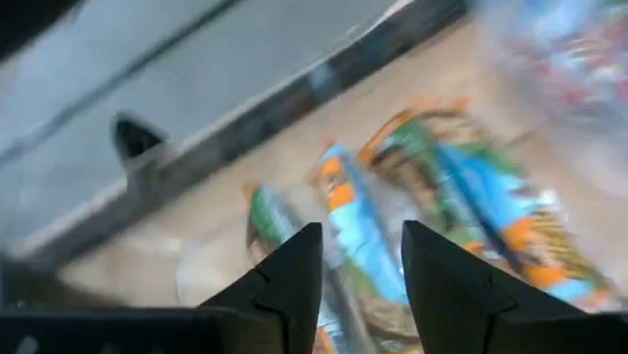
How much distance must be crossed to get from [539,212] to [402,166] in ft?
0.23

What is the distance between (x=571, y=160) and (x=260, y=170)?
0.19m

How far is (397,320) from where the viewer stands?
0.574ft

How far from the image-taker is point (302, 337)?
7.4 cm

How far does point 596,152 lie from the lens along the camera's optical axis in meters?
0.19

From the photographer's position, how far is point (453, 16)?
24.8 centimetres

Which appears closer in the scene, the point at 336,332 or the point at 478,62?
the point at 336,332

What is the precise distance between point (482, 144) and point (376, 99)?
0.292ft

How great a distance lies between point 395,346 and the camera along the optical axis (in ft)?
0.57

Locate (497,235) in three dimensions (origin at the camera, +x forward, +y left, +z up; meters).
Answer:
(0.170, -0.086, -0.027)

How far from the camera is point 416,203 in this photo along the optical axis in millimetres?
193

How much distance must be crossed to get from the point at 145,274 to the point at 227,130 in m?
0.12

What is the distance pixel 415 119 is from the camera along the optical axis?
203mm

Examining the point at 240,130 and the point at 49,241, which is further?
the point at 49,241

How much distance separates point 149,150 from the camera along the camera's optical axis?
0.904 ft

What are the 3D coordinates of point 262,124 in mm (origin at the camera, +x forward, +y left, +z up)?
(268, 37, 38)

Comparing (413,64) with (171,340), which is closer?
(171,340)

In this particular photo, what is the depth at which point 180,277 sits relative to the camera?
260 millimetres

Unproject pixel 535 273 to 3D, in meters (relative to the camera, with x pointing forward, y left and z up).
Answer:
(0.157, -0.097, -0.042)

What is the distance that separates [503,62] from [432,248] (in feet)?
0.59

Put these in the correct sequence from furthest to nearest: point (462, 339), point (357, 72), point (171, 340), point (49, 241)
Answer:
1. point (49, 241)
2. point (357, 72)
3. point (462, 339)
4. point (171, 340)

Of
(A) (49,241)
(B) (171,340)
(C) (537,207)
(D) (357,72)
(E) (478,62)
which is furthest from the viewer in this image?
(A) (49,241)

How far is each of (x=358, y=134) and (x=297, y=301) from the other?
0.19 m
